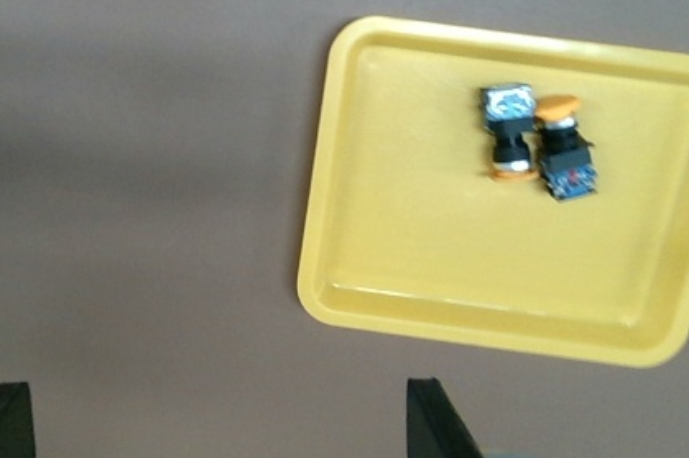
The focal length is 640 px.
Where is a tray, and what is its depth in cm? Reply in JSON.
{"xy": [390, 258], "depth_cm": 56.2}
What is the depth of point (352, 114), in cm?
53.5
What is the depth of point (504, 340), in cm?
54.7
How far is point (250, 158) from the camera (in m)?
0.549
